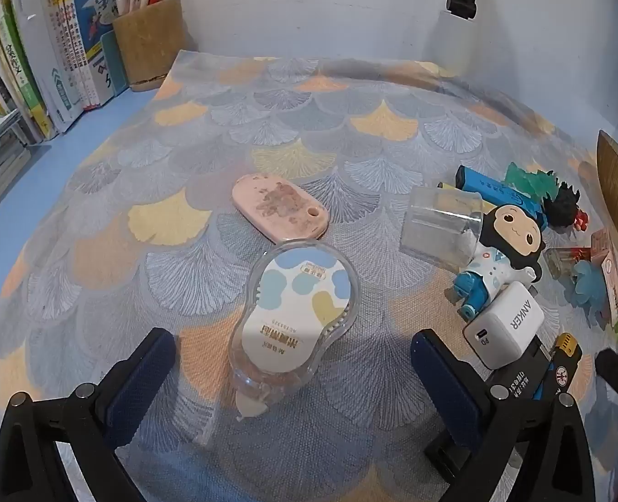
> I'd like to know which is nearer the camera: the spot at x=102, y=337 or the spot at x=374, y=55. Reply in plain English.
Should be the spot at x=102, y=337.
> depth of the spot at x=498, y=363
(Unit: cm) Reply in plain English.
It's 9.9cm away.
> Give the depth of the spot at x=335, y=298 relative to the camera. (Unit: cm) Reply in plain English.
10.9cm from the camera.
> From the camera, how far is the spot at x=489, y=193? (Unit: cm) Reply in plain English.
Maybe 16.2cm.
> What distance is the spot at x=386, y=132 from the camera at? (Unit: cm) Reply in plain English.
Somewhere near 20.9cm.
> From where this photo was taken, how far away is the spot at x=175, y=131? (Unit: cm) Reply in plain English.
20.7cm.
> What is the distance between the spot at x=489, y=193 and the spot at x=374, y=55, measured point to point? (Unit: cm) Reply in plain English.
Straight line: 27.2cm.
